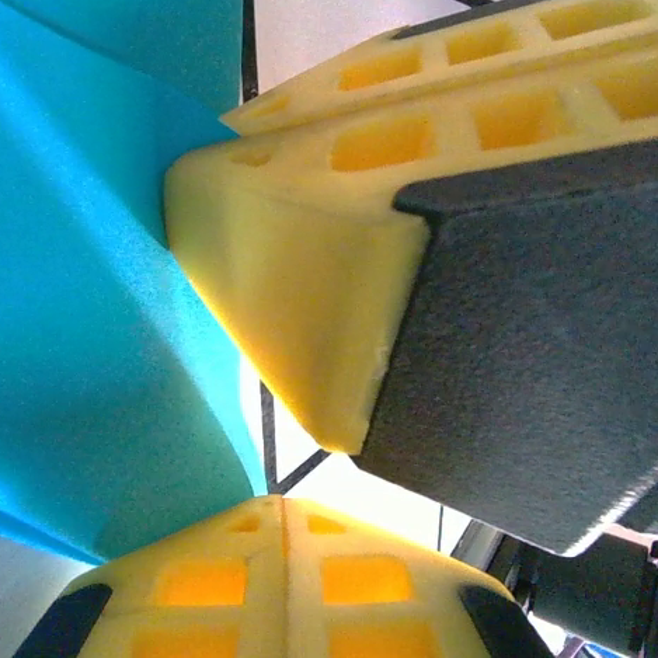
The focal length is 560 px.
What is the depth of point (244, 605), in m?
0.061
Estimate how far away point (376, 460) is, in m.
0.064
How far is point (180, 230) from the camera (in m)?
0.072
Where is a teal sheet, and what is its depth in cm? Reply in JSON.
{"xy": [23, 348], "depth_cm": 6.1}
